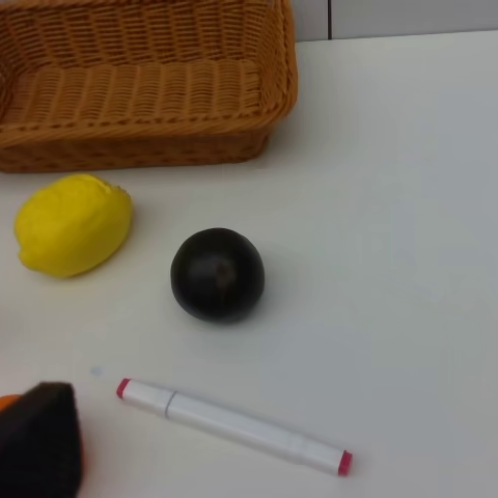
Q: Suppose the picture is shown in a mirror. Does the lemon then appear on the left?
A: no
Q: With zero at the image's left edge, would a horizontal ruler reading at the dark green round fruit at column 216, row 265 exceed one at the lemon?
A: yes
